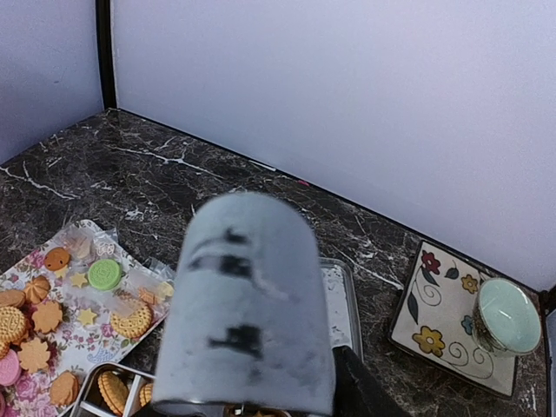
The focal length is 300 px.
[request] What are the components, in centimeters, of the vector that starts at the fingertips and ends at the tan cookie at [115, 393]? Use camera axes x right, y down, z forward.
[reply] -4.1, -0.4, -3.3
